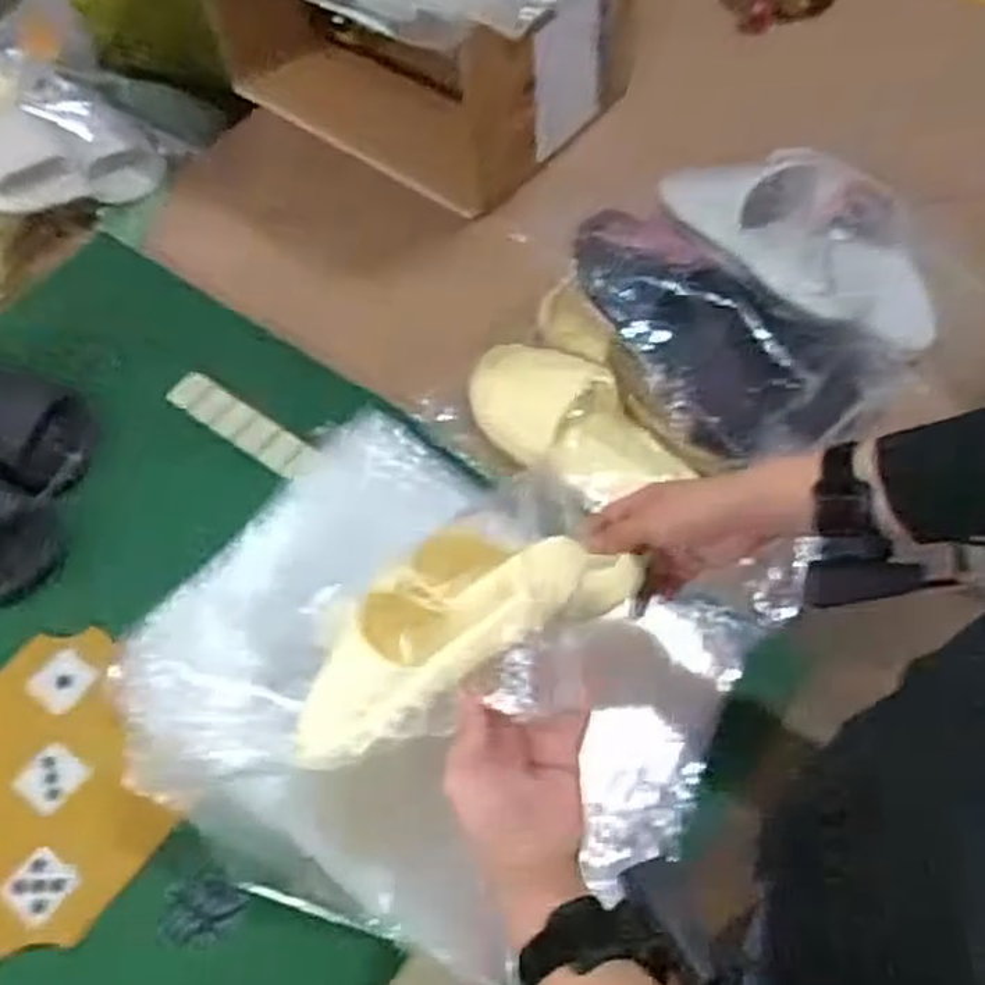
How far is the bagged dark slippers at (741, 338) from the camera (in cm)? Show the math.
Edges: (573, 248), (854, 418)
Real size ≈ 28.9 cm
Size in pixels = √((854 − 573)² + (418 − 248)²) = 328 px
Focal length ≈ 980 px
Depth = focal length × real size / size in pixels = 980 × 28.9 / 328 = 86.3 cm
